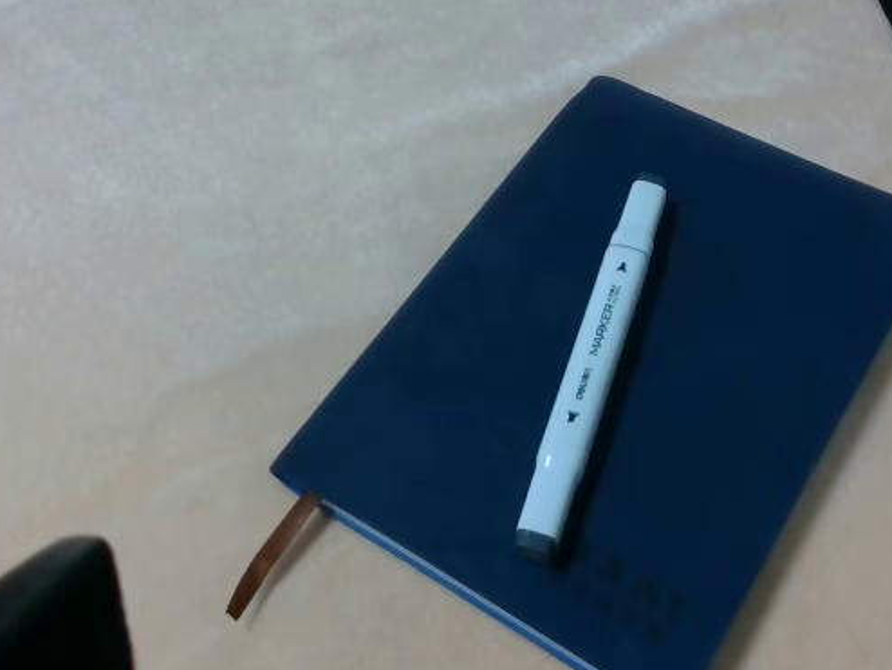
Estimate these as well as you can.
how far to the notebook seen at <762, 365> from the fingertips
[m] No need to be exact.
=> It measures 0.26 m.
